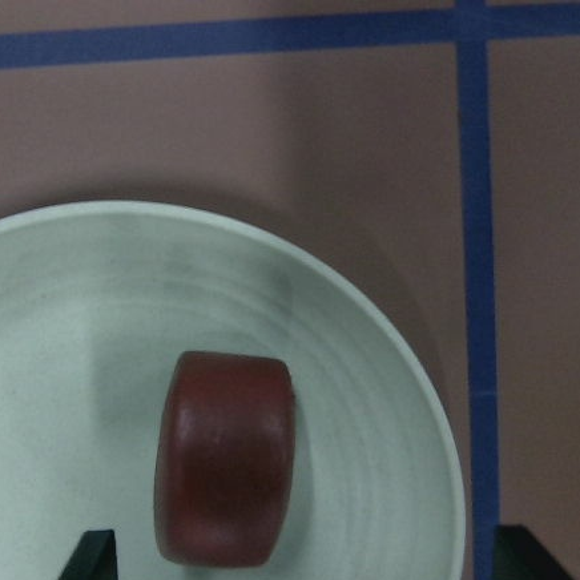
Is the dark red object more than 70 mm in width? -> no
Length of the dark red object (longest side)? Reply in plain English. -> Maybe 58 mm.
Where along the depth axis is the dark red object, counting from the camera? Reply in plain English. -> It's about 161 mm away.
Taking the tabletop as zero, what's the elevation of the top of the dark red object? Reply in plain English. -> Its top is 42 mm up.
